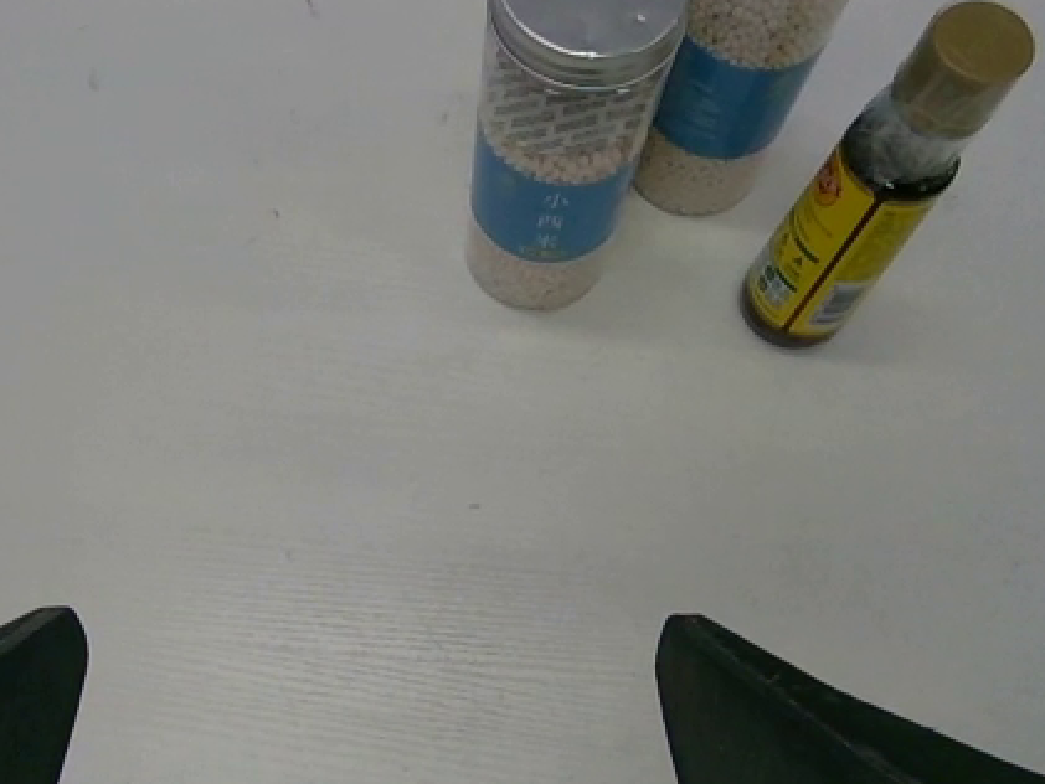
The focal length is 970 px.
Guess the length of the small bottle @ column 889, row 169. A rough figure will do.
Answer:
6 inches.
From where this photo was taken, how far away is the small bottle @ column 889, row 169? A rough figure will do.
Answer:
12 inches.
